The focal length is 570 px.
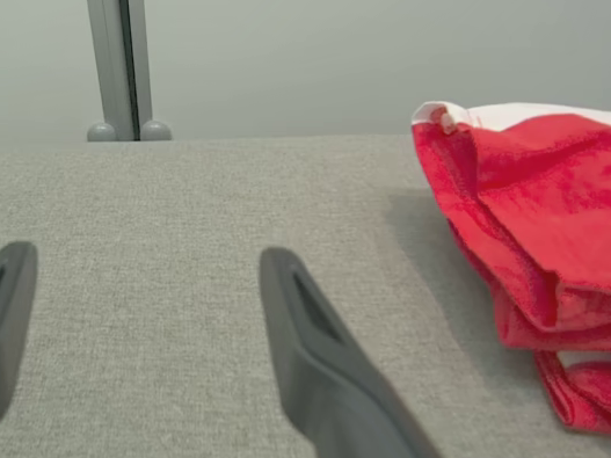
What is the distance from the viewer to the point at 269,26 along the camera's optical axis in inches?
26.18

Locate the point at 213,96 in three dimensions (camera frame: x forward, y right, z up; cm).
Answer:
(70.4, -11.3, 16.6)

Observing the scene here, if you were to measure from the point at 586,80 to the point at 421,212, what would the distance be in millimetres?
487

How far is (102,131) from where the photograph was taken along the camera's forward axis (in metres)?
0.692

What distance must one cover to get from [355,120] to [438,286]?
465 millimetres

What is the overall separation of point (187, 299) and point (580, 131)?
0.193 metres

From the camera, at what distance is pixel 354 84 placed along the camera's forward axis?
71.9 centimetres

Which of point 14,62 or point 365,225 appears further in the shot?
point 14,62

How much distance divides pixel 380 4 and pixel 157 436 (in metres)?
0.578

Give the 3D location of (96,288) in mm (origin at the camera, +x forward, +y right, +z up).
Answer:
(274, -105, -30)

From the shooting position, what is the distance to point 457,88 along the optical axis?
73.6 cm

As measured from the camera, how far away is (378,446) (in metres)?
0.074

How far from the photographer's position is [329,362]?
0.084m

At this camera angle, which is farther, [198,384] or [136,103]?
[136,103]

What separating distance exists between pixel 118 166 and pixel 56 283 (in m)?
0.136

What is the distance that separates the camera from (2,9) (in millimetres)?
600

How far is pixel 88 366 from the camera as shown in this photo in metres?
0.233

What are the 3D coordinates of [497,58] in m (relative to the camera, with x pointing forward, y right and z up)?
(0.724, 0.212, 0.195)

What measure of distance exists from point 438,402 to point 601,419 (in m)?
0.057

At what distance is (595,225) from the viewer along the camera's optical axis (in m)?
0.259

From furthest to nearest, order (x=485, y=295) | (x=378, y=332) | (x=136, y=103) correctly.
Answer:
1. (x=136, y=103)
2. (x=485, y=295)
3. (x=378, y=332)

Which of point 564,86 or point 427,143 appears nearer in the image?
point 427,143

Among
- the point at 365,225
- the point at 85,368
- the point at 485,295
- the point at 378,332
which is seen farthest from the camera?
the point at 365,225
